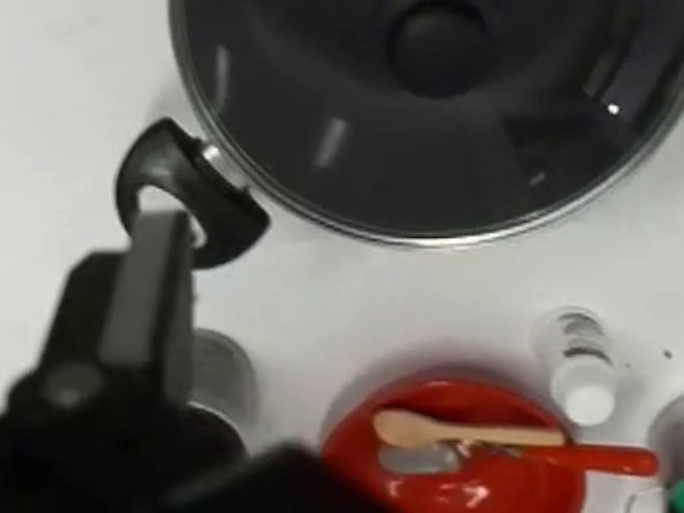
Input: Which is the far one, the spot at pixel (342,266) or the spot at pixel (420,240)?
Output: The spot at pixel (342,266)
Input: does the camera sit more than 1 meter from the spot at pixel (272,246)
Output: Nope
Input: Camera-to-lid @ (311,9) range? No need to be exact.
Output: Around 0.59 meters
